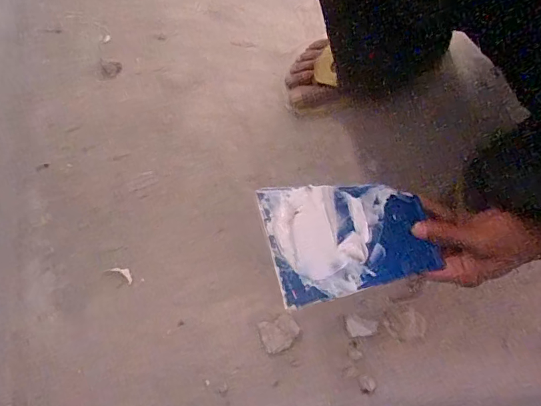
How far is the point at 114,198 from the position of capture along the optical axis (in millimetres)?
581

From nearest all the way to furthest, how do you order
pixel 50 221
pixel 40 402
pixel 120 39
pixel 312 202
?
pixel 312 202, pixel 40 402, pixel 50 221, pixel 120 39

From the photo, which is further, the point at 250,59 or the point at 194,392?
the point at 250,59

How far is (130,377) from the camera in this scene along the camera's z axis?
0.528m

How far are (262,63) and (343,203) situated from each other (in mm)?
300

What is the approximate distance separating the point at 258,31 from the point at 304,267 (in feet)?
1.302

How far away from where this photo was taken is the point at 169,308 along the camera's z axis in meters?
0.549

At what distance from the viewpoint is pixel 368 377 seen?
1.707ft

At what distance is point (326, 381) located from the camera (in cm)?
52.0

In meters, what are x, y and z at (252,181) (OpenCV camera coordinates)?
(-0.024, -0.029, 0.585)

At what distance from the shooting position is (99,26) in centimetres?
64.2

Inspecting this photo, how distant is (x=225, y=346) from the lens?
53.1 centimetres

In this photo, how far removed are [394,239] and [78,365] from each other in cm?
39.3

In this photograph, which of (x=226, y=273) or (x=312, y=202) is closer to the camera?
(x=312, y=202)

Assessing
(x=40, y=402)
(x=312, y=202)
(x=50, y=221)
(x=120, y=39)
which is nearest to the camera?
(x=312, y=202)

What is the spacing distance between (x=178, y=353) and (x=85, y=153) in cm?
28.5

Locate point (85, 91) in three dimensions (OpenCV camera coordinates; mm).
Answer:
(-254, -154, 623)

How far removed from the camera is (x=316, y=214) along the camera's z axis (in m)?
0.403

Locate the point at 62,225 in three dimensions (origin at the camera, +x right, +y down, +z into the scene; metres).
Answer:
(-0.261, 0.028, 0.571)

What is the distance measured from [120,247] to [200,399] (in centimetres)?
20.5

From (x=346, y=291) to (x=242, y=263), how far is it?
0.195 meters

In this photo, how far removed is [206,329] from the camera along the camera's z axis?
53.9cm

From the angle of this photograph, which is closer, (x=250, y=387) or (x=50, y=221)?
(x=250, y=387)
